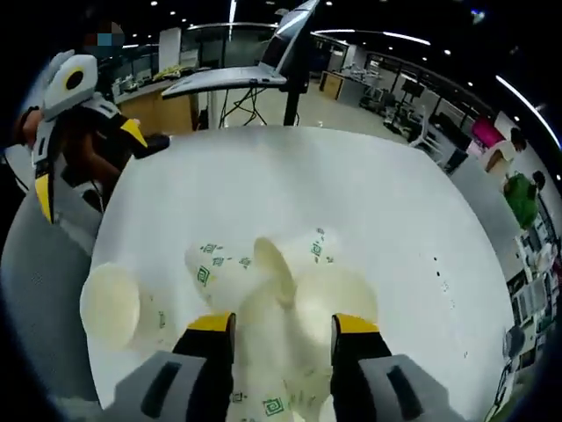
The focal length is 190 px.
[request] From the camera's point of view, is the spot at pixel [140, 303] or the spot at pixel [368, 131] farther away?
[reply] spot at pixel [368, 131]
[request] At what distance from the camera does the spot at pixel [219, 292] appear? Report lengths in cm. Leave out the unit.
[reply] 15.4
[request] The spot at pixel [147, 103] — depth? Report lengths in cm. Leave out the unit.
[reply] 102.9
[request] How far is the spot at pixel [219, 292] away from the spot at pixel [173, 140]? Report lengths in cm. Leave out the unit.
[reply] 43.2
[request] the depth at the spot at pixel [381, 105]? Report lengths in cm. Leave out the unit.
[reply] 344.2
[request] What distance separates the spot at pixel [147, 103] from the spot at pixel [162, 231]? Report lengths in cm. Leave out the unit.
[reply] 168.8
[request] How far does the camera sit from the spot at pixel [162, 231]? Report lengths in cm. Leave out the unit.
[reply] 23.4
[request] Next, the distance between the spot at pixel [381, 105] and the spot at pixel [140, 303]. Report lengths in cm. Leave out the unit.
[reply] 527.6
